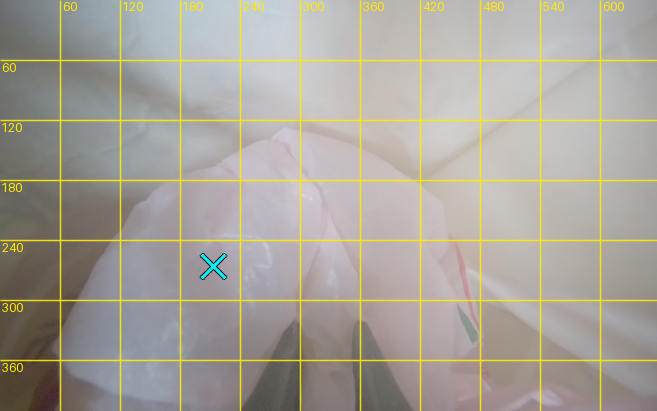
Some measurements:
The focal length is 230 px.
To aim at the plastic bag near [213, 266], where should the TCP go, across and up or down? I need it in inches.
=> 1.6 inches left, then 1.3 inches up
